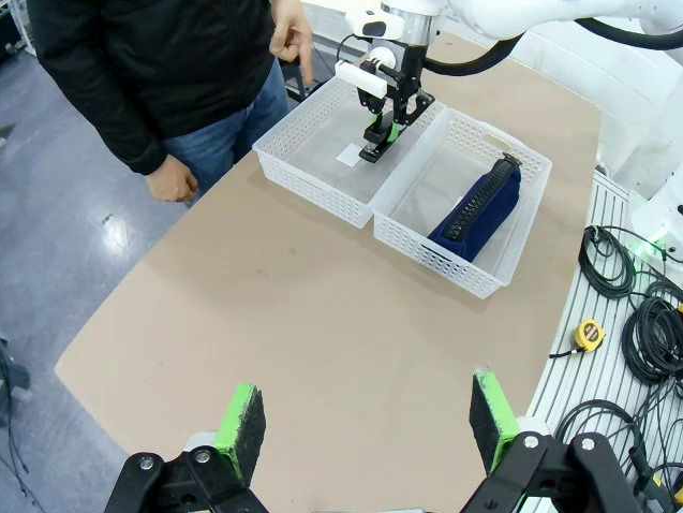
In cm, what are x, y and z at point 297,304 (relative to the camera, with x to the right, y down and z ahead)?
(-6.0, 6.6, 52.8)

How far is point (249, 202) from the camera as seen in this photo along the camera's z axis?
2.004 ft

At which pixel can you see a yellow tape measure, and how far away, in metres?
(587, 334), 0.640 metres

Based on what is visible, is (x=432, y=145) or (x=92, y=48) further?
(x=432, y=145)

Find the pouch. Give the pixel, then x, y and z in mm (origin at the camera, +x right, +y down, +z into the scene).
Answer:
(476, 208), at (188, -67, 515)

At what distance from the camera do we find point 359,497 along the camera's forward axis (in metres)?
0.40

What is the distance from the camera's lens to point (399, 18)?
42.5 cm

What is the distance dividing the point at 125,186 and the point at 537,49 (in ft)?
6.84

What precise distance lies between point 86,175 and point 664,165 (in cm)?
299.6

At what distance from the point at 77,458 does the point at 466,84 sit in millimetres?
1768

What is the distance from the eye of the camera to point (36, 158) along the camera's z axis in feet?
5.99

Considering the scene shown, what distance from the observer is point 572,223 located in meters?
0.63

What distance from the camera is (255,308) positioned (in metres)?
0.52

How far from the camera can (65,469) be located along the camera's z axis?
105.4 cm

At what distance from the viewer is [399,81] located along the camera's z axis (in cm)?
48.9

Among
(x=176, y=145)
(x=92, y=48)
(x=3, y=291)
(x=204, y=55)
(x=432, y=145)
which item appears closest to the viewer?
(x=92, y=48)

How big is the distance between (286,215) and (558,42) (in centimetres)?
153.8

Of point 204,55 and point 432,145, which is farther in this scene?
point 432,145

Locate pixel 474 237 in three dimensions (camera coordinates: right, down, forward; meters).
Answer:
(0.192, -0.027, 0.539)
